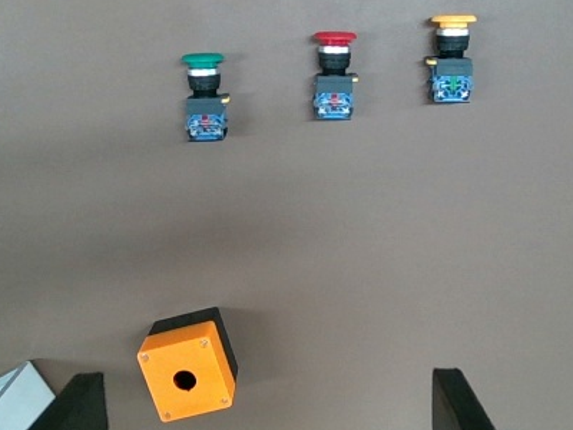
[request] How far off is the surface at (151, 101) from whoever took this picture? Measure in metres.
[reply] around 0.523 metres
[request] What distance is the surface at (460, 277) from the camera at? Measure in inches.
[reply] around 22.5 inches
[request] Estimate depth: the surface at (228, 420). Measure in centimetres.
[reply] around 62.5 centimetres
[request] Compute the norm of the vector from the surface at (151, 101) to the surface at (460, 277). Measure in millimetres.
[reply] around 355 millimetres
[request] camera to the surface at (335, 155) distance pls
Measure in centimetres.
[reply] around 53.5 centimetres
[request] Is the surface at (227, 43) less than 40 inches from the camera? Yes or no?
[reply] yes
